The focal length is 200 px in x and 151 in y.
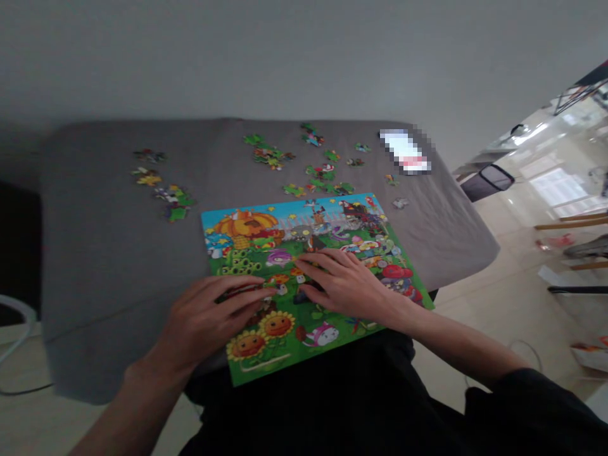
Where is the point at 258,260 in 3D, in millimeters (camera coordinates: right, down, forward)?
(-62, 63, 319)

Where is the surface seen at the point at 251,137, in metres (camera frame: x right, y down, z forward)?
(-0.093, -0.226, 0.415)

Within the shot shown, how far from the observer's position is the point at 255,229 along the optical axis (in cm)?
33.9

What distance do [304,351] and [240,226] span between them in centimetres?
24.8

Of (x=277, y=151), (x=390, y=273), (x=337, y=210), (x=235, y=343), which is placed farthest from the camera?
(x=277, y=151)

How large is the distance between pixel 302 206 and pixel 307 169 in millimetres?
105

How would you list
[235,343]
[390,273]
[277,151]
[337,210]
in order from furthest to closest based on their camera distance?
[277,151] → [337,210] → [390,273] → [235,343]

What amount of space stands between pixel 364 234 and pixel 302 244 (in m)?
0.110

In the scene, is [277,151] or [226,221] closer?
[226,221]

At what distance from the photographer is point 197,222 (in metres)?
0.345

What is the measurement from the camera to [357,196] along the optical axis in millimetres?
382

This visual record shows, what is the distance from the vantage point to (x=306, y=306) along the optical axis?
292 mm

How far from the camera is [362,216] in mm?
363

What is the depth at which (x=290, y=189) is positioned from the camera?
378mm

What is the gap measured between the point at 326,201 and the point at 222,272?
8.53 inches

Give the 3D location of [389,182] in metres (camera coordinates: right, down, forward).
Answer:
(0.179, -0.130, 0.402)

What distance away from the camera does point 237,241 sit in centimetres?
33.0

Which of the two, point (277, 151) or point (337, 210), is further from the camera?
point (277, 151)

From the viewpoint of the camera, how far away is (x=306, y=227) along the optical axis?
0.347 metres

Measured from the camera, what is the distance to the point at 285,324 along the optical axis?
281 mm

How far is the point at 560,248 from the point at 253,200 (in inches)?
74.55

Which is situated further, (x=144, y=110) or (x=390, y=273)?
(x=144, y=110)

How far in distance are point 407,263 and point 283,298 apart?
0.213 meters
